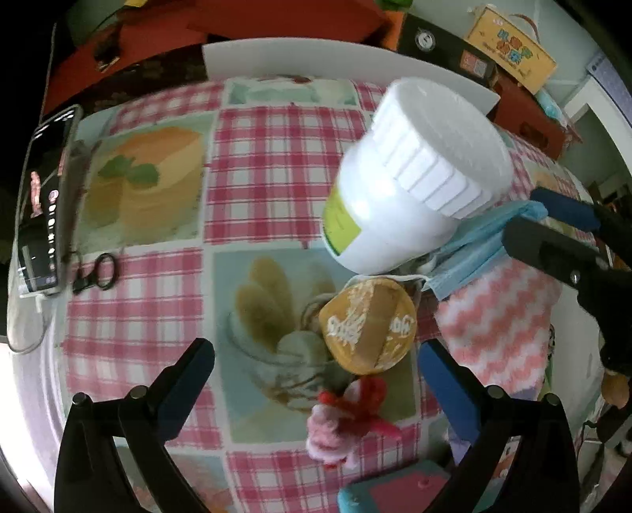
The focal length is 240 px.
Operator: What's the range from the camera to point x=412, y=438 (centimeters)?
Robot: 12.0
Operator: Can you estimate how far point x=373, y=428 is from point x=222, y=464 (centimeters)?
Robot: 9.3
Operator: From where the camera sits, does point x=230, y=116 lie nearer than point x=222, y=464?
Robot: No
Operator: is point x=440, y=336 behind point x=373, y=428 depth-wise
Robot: Yes
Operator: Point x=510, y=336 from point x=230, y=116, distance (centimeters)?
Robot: 24.3
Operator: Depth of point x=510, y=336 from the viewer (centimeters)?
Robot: 9.7
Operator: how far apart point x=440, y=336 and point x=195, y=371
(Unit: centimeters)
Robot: 14.1
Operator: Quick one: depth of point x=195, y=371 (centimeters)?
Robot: 8.4
